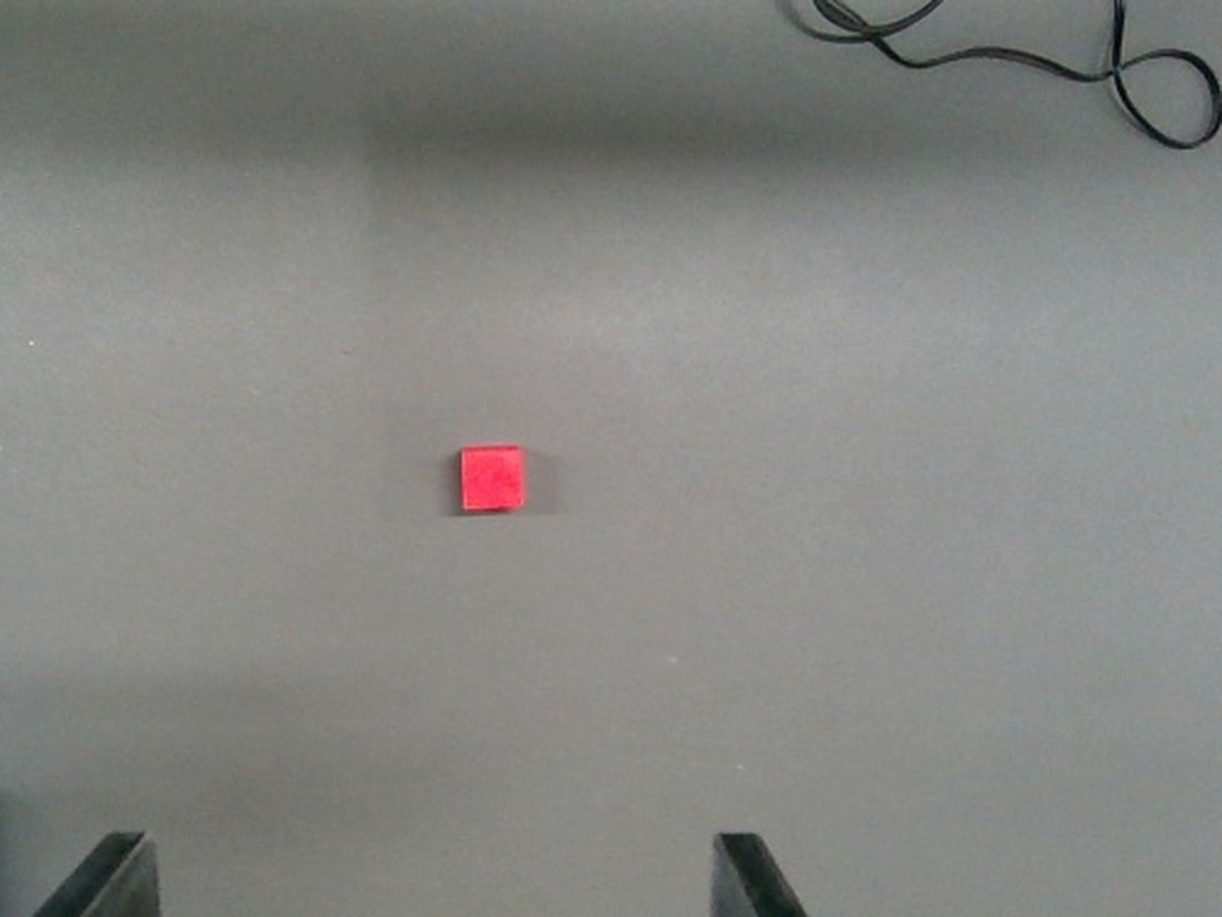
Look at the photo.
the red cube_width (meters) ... 0.04
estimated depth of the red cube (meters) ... 0.57
